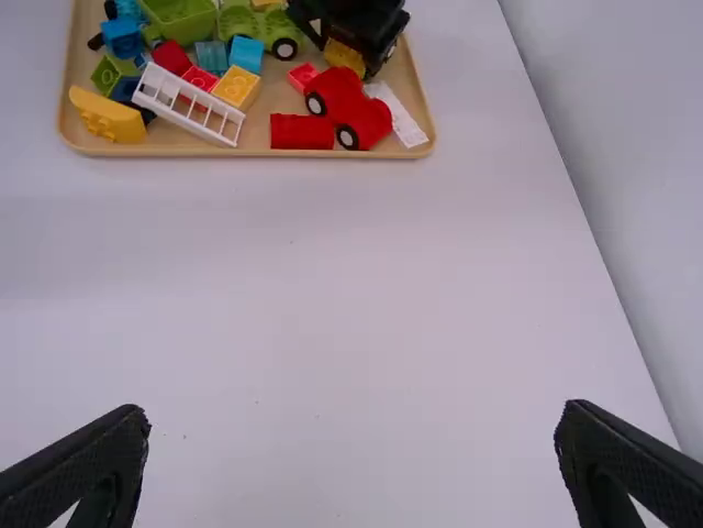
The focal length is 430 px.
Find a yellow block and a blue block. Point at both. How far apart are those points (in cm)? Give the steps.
Yellow block: pixel (235, 87), depth: about 43.4 cm
Blue block: pixel (246, 54), depth: about 45.1 cm
Offset across the image: about 4.3 cm
Depth offset = 45.1 - 43.4 = 1.7 cm
Straight-line distance = sqrt(offset across the image^2 + depth offset^2) = sqrt(4.3^2 + 1.7^2) = 4.6 cm
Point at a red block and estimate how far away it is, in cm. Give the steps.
Location: (299, 131)
Opposite edges: (270, 131), (333, 131)
Apparent size = 333 - 270 = 63 px
Real size: about 6.3 cm
Distance from the camera = focal length * real size / apparent size = 430 * 6.3 / 63 = 43.0 cm
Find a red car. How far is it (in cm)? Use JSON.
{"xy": [349, 109], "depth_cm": 44.8}
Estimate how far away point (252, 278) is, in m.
0.379
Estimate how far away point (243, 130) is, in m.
0.441
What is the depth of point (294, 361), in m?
0.357
